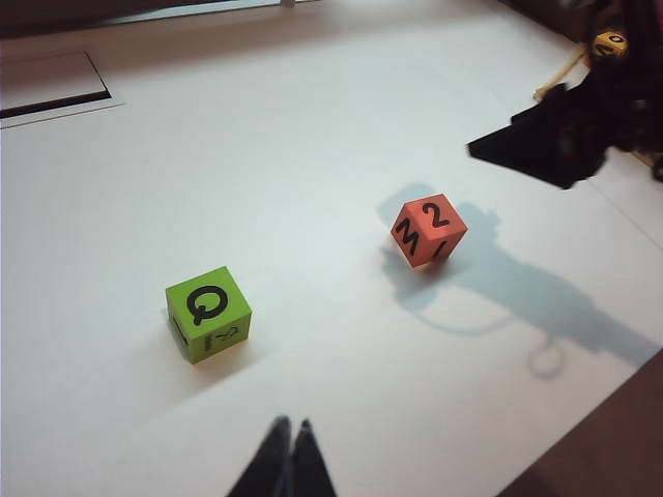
To get to the green block at pixel (208, 314) in this view, which way must the orange-red block at pixel (427, 231) slide, left or right?
Answer:
Left
The orange-red block at pixel (427, 231) stays where it is. Does the recessed plate at pixel (52, 87) need to be moved left or right to reach it?
Answer:
Right
Is the orange-red block at pixel (427, 231) more than 0.03 m wide?
Answer:
Yes
Down or up in the picture: which way must the recessed plate at pixel (52, 87) go to end up at the orange-red block at pixel (427, 231)?
Answer:
Down
Is the recessed plate at pixel (52, 87) positioned nearer to the camera than the green block at pixel (208, 314), or farther away from it? Answer with closer or farther.
Answer:
Farther
As seen in the frame, should the green block at pixel (208, 314) be carried up or down to reach the recessed plate at pixel (52, 87)?
Answer:
Up
